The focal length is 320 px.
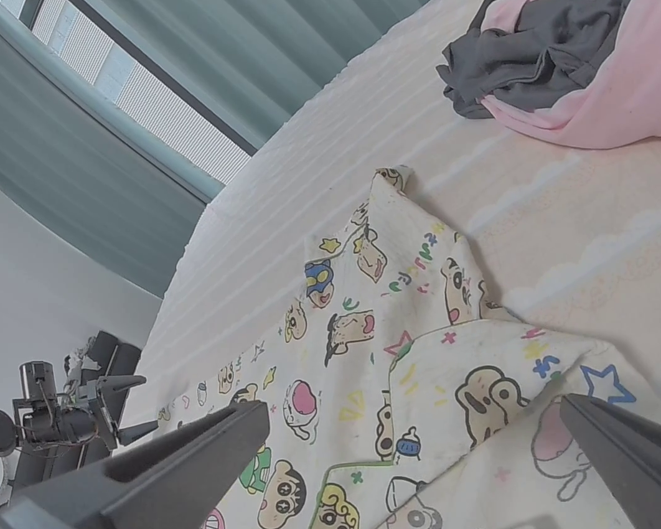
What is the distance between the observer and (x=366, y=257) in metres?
0.257

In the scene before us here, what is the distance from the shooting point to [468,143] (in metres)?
0.274

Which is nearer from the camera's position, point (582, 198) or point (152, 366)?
point (582, 198)

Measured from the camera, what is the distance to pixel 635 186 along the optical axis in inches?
5.13

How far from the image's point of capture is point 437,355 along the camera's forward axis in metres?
0.164

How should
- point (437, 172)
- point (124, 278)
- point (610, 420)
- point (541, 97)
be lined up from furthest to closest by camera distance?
point (124, 278) → point (437, 172) → point (541, 97) → point (610, 420)

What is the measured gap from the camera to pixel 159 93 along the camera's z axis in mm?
1515

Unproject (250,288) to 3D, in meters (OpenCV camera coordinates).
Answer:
(-0.124, 0.037, 0.505)

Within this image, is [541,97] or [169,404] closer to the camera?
[541,97]

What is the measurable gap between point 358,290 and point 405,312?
64 millimetres

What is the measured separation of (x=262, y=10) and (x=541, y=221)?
1.483 meters

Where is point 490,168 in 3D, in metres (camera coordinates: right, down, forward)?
(0.129, -0.079, 0.235)

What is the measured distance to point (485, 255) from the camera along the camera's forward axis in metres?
0.199

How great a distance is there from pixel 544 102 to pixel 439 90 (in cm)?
22.6

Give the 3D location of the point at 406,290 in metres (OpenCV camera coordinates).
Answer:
(0.051, 0.019, 0.218)

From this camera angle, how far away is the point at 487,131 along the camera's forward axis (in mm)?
262

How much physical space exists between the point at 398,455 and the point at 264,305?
0.296 meters

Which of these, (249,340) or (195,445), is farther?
(249,340)

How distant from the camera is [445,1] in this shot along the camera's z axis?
2.073 feet

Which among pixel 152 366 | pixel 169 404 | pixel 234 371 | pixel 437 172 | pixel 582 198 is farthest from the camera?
pixel 152 366

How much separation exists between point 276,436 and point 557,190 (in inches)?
11.73

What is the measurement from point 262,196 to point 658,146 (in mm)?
749

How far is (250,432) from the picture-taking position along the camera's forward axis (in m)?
0.091
